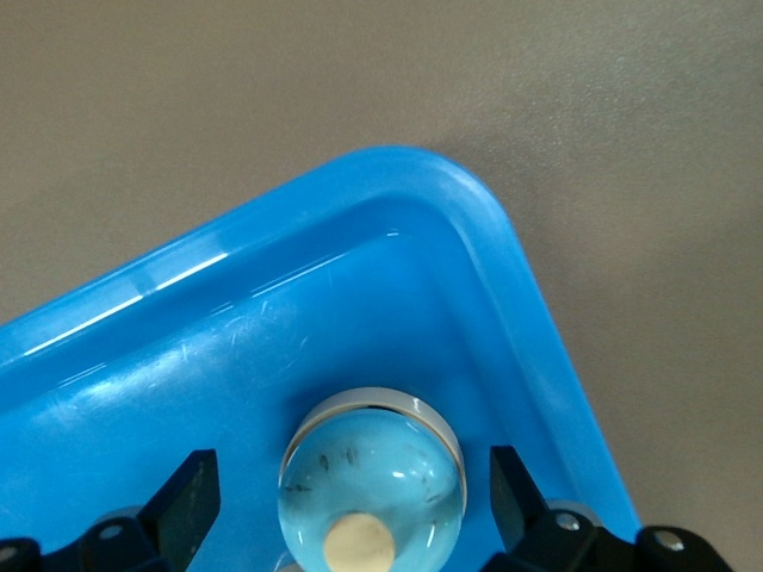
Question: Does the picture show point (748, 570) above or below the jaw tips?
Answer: Point (748, 570) appears below the jaw tips in the picture.

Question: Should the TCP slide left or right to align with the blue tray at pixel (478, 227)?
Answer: The answer is right.

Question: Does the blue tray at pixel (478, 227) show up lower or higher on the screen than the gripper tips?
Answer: The blue tray at pixel (478, 227) is higher in the picture.

